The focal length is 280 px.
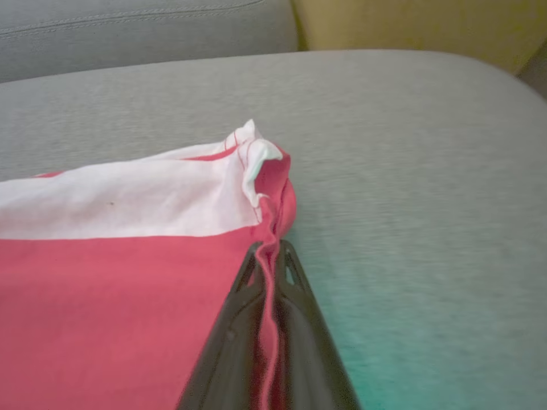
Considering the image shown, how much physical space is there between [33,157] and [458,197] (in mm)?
234

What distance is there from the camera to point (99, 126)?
0.172 metres

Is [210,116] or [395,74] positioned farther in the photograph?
[395,74]

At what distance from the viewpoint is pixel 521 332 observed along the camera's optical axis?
11.1 cm

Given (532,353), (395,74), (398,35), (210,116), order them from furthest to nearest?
(398,35) → (395,74) → (210,116) → (532,353)

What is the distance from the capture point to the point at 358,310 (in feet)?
0.371

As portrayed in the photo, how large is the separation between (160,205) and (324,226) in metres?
0.080

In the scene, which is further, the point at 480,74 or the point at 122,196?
the point at 480,74

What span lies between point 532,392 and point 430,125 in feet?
0.478

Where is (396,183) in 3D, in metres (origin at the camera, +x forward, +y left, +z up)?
(0.151, -0.065, 0.011)

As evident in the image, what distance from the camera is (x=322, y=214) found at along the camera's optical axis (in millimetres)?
138

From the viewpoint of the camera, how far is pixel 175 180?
0.461 feet

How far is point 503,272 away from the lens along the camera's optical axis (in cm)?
12.6

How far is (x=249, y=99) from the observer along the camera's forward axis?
7.50 inches

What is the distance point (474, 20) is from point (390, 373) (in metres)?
0.383

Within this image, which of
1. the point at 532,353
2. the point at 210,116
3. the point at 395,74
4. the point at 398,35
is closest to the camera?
the point at 532,353

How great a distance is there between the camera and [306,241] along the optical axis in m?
0.129

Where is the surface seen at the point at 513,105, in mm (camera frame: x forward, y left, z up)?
(200, -168, 70)

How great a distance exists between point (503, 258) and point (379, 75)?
0.149 m

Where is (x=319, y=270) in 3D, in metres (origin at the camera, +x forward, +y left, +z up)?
(0.122, -0.020, -0.029)

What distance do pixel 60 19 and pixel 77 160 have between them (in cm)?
28.3

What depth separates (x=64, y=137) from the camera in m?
0.165

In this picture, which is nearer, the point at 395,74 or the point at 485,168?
the point at 485,168
